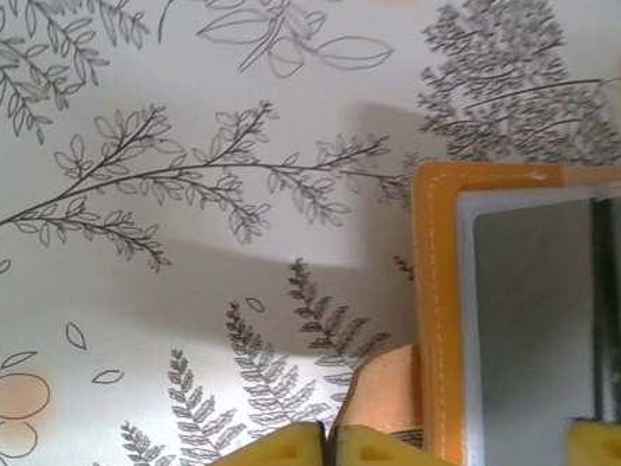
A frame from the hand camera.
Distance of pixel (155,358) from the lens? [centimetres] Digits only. 13.1
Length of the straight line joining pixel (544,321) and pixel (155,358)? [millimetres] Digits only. 100
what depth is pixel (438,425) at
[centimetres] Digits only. 12.8
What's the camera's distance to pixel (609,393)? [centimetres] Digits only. 15.0
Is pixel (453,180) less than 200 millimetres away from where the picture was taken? Yes.
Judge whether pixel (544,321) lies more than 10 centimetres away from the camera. Yes.
